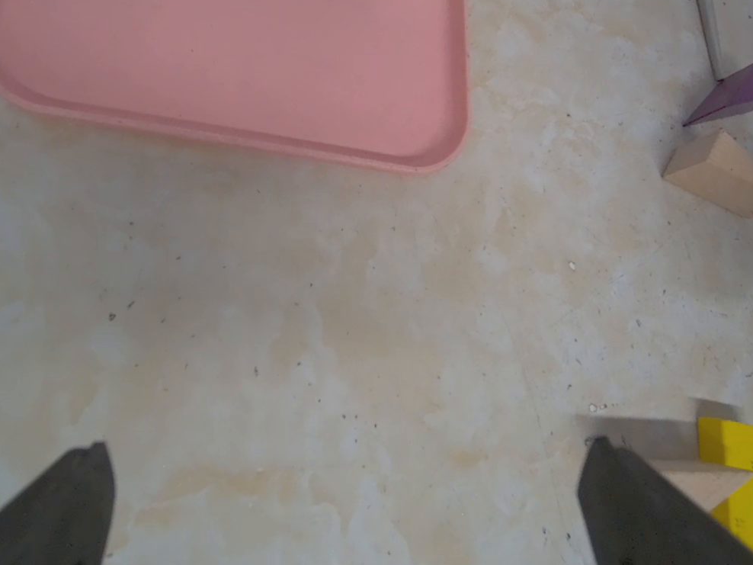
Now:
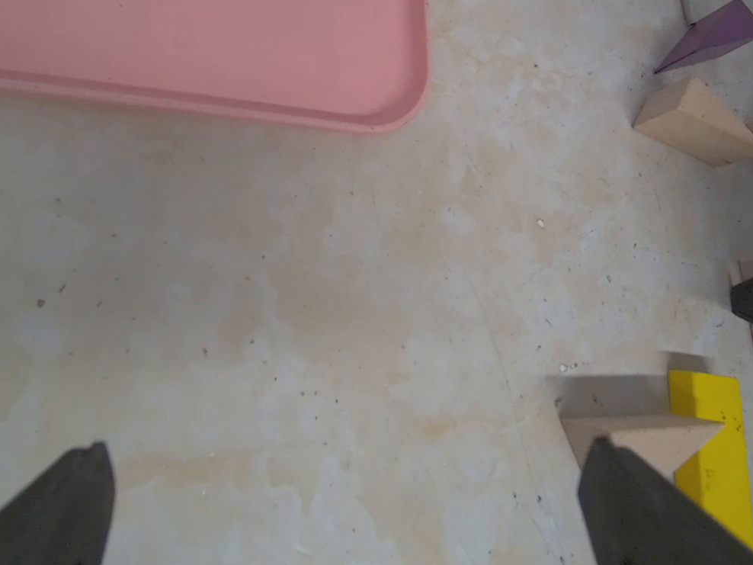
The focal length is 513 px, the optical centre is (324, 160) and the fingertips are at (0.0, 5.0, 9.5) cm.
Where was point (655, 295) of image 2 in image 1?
[684, 341]
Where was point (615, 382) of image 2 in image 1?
[645, 426]
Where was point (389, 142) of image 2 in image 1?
[429, 182]
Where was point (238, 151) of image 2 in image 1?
[291, 185]
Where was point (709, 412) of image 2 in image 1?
[739, 460]
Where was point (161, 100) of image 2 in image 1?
[226, 136]
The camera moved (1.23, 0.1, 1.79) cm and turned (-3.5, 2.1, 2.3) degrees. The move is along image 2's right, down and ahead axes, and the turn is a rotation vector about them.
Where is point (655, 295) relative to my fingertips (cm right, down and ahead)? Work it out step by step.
In image 1: (684, 341)
Lens distortion: small
With the camera's turn undone = (684, 341) rotated by (3.5, -2.1, -2.3) degrees = (656, 289)
Parallax in y = 289 - 295 = -6 px, too small to triangulate
Depth by eye ~ 26.3 cm
Right of the camera ~ 17.0 cm
Down from the camera ~ 6.5 cm
From the fingertips = (right, down, depth) - fingertips = (17.0, 6.5, 26.3) - (0.0, 5.0, 9.5) = (17.0, 1.5, 16.8) cm
If I closed now, would that point be between the fingertips? no
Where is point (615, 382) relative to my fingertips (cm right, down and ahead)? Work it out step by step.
In image 1: (645, 426)
Lens distortion: small, but non-square pixels can throw off triangulation
Depth by eye ~ 24.3 cm
Right of the camera ~ 13.8 cm
Down from the camera ~ 9.9 cm
From the fingertips = (right, down, depth) - fingertips = (13.8, 9.9, 24.3) - (0.0, 5.0, 9.5) = (13.8, 4.9, 14.8) cm
If I closed now, would that point be between the fingertips? no
